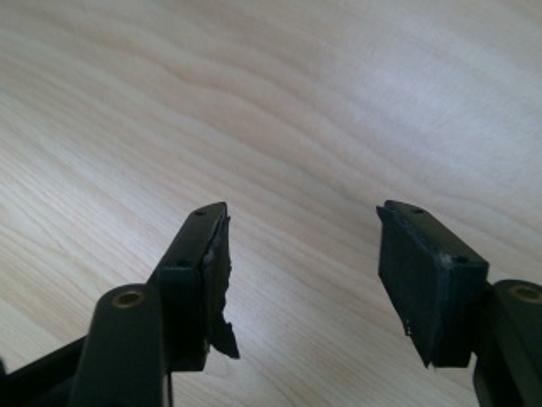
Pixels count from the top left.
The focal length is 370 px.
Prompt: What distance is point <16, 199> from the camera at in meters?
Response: 0.190 m

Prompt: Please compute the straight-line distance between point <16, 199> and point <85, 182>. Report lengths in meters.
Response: 0.040 m

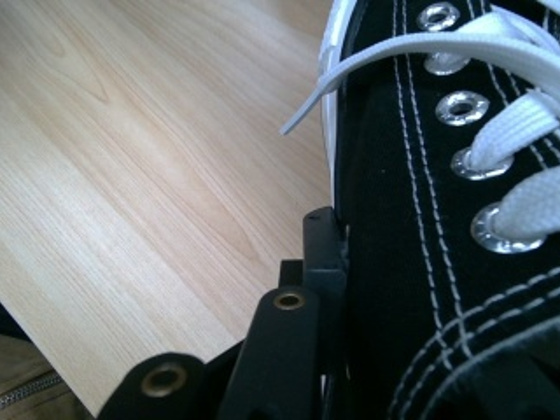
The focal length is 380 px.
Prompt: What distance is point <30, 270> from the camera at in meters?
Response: 0.235 m

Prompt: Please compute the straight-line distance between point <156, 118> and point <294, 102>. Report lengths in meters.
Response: 0.088 m

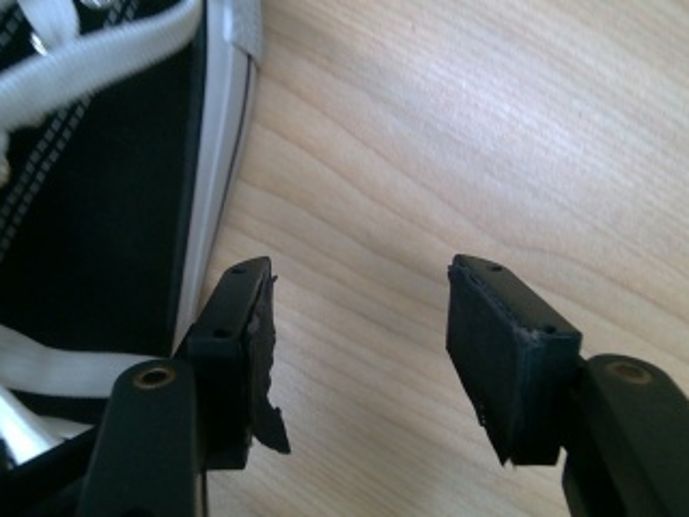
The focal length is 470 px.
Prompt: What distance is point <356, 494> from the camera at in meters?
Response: 0.149 m

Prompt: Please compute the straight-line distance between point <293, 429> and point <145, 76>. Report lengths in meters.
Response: 0.110 m

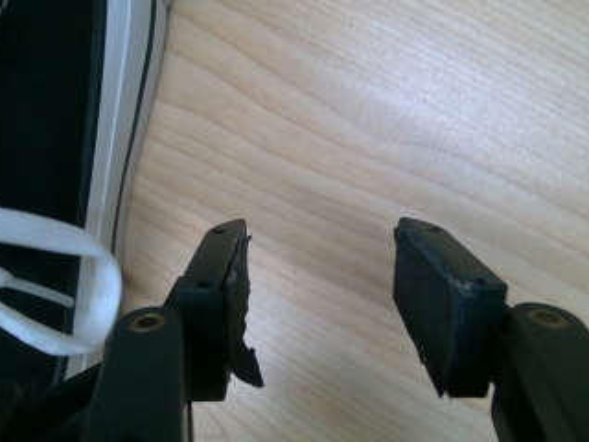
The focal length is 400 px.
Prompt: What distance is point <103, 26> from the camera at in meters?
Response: 0.120 m

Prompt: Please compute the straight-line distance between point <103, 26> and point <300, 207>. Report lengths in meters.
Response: 0.085 m

